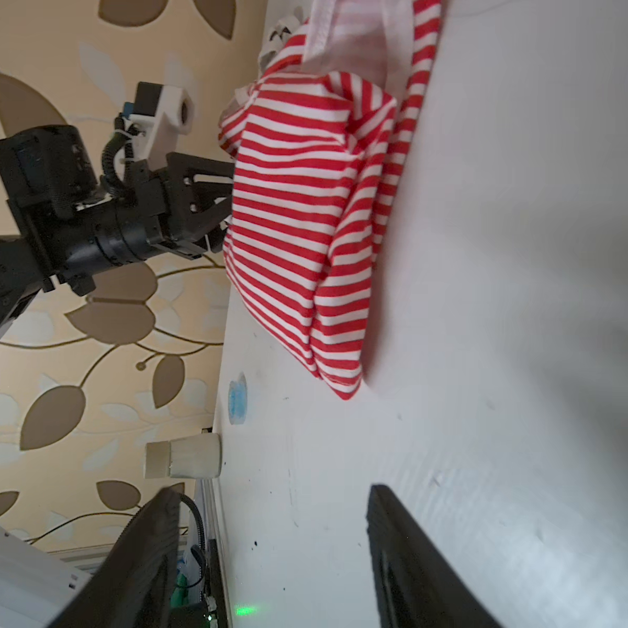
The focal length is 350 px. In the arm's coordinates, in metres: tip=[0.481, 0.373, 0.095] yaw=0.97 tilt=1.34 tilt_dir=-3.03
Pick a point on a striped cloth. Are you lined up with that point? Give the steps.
Striped cloth: at (318, 134)
Spot straight below the gripper: (486, 491)
Offset right in the picture ≈ -0.020 m
Offset up in the picture ≈ 0.151 m
Picture right, in the arm's axes = (cos(yaw), sin(yaw)) = (cos(0.97), sin(0.97)) = (0.565, 0.825)
Picture up, in the arm's axes = (-sin(yaw), cos(yaw)) = (-0.825, 0.565)
Move = offset right × picture right + offset up × picture up = -0.020 × (0.565, 0.825) + 0.151 × (-0.825, 0.565) = (-0.136, 0.069) m
Target = tip + move = (0.481, 0.373) + (-0.136, 0.069) = (0.345, 0.442) m
Length of the move = √((-0.136)² + 0.069²) = 0.153 m
Lined up (within 0.02 m)? 0.153 ≥ 0.02, so no
